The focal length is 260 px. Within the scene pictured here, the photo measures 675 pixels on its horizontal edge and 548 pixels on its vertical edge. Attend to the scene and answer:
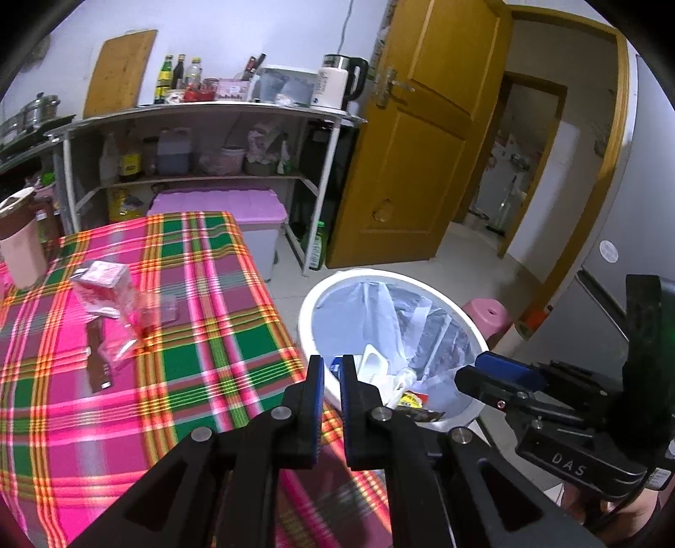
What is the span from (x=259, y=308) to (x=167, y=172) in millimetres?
1040

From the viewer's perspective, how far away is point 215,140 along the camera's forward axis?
99.0 centimetres

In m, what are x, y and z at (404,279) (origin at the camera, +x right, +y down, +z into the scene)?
(0.104, -0.023, 0.377)

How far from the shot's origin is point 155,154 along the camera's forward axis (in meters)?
0.813

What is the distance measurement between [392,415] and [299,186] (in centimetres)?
131.8

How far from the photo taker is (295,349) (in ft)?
0.814

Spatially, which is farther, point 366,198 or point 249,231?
point 366,198

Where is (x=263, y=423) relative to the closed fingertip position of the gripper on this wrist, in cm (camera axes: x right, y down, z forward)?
(-2.2, 0.6, -5.7)

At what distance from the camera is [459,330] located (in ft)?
1.119

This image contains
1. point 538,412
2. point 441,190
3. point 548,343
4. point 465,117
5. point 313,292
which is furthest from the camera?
point 441,190

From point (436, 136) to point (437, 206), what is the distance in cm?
44.6

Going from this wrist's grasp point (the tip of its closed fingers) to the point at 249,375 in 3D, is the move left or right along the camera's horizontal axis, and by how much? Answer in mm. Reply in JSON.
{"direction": "left", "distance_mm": 75}

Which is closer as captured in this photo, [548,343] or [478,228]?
[548,343]

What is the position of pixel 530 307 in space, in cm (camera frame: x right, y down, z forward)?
(97.4, 6.1, 101.7)

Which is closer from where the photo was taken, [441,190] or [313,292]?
[313,292]

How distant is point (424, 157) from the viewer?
1.085m

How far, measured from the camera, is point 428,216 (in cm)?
138.5

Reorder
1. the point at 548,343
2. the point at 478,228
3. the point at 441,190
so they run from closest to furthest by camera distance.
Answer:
the point at 548,343
the point at 441,190
the point at 478,228

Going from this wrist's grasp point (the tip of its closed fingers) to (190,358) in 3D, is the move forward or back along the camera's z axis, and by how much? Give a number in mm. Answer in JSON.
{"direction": "forward", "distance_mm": 76}

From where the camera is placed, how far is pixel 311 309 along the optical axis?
0.281 meters

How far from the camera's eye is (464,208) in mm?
2568

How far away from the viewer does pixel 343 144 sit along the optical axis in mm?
1124

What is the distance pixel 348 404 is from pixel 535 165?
415.0cm

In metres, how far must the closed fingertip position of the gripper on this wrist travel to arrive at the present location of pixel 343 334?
0.241

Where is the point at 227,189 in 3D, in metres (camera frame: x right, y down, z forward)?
(-0.474, -0.463, 1.008)

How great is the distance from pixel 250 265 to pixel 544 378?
0.342 m

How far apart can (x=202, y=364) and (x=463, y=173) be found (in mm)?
1600
